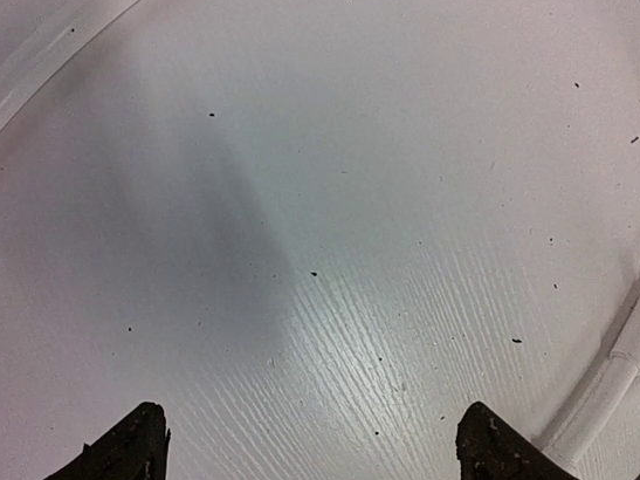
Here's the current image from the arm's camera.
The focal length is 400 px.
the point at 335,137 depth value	20.5 cm
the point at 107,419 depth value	18.3 cm
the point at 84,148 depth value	17.8 cm
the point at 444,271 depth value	21.9 cm
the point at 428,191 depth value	21.6 cm
